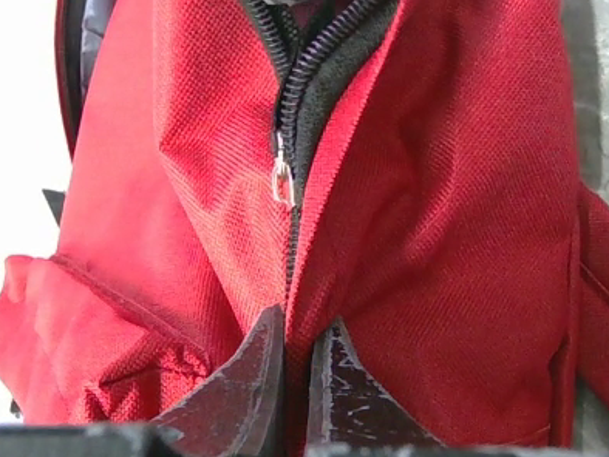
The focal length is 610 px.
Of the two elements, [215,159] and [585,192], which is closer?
[215,159]

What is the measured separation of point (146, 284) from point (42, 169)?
60.4 cm

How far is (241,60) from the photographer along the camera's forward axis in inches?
6.32

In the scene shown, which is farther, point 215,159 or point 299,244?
point 215,159

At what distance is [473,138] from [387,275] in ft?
0.13

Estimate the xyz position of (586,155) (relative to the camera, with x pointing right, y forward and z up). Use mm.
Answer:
(94, 198, 25)

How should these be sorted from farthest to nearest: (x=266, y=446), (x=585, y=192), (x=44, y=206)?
(x=44, y=206) > (x=585, y=192) > (x=266, y=446)

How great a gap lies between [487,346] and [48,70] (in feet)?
2.45

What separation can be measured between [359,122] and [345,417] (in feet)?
0.23

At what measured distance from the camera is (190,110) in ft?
0.53

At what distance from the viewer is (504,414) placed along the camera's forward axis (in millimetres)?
172

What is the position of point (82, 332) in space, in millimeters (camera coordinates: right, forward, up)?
(-71, 196, -34)

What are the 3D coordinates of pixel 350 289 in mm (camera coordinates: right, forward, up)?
(11, 140, -14)

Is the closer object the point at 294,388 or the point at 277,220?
the point at 294,388

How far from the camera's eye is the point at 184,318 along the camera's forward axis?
180 millimetres

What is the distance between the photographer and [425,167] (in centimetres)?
15.2

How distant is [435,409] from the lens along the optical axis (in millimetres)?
155

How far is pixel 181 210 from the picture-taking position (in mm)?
207

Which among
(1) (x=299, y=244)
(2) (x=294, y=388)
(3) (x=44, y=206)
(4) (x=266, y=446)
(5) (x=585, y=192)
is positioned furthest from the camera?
(3) (x=44, y=206)

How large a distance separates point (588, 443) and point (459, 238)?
3.62 inches

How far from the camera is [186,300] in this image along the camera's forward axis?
0.604 feet

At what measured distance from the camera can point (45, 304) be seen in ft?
0.81
